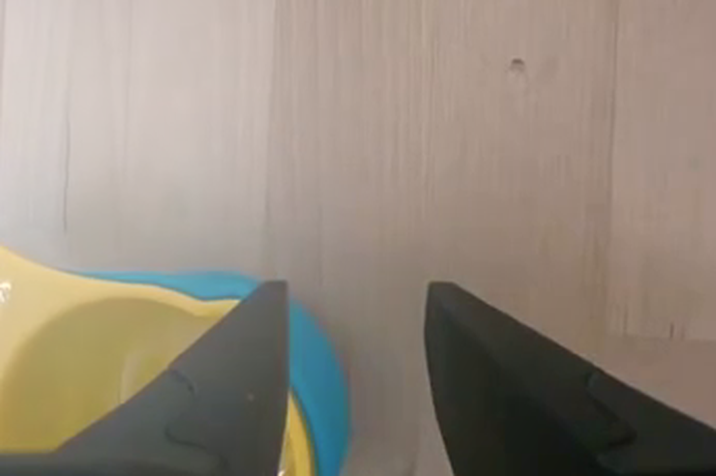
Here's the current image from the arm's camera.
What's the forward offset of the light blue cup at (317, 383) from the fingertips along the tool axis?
Around 4.4 cm
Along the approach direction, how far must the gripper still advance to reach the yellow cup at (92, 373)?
Around 4.7 cm
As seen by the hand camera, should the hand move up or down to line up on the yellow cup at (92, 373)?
Down
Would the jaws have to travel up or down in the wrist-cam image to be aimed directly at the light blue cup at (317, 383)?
Down
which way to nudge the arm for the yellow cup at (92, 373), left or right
Left
